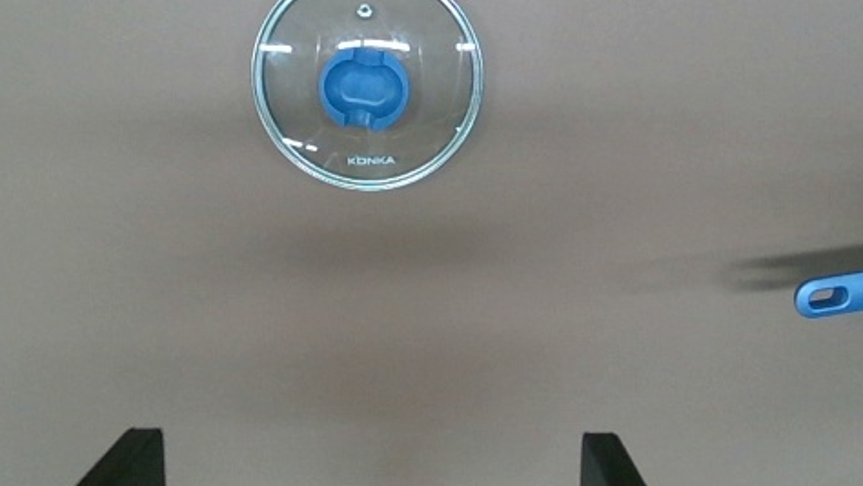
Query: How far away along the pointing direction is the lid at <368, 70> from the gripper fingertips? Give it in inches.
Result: 12.3 inches
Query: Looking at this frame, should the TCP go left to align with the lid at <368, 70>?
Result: yes
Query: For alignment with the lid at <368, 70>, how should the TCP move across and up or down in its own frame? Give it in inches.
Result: 1.0 inches to the left / 4.2 inches up
